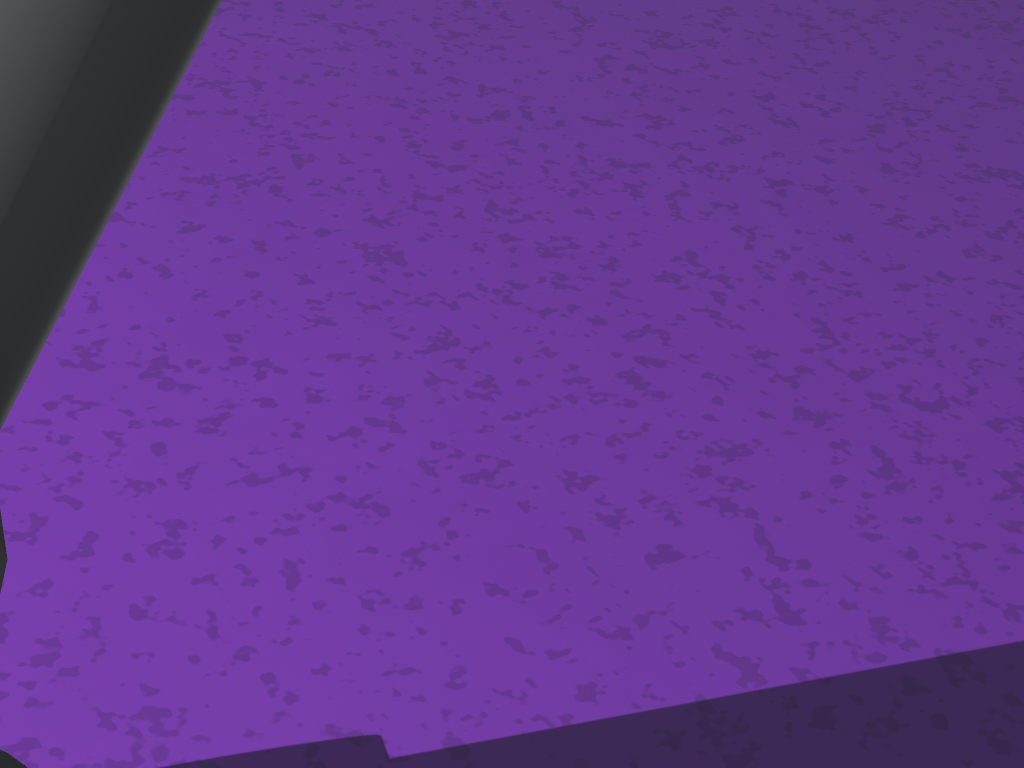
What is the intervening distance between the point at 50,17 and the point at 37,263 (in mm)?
53

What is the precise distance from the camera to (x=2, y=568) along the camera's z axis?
1.357 ft

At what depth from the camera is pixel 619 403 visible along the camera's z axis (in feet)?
2.488

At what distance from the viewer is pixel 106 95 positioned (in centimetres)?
37.6

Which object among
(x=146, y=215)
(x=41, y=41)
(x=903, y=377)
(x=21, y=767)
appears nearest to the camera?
(x=41, y=41)

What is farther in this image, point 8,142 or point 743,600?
point 743,600

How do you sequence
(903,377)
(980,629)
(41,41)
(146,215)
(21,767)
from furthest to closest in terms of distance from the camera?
1. (146,215)
2. (903,377)
3. (980,629)
4. (21,767)
5. (41,41)

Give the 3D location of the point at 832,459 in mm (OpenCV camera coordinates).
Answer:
(122, 29, 738)

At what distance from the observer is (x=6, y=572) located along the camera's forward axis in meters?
0.636

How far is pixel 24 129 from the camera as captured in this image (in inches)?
14.73

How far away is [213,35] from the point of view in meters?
1.037

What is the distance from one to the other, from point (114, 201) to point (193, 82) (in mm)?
596

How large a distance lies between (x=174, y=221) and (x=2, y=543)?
17.95 inches

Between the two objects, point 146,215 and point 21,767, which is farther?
point 146,215

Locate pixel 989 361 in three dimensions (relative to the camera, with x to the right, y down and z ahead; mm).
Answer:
(201, -9, 812)

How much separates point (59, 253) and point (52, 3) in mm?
55

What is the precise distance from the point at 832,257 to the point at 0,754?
1.599 ft

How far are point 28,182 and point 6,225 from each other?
1.0cm

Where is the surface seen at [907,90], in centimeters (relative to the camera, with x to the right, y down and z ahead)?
(21.6, -16.1, 105.8)

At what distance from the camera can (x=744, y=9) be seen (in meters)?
1.142

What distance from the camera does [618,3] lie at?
113.2 cm

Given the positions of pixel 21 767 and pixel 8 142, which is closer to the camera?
pixel 8 142

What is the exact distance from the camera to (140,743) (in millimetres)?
574
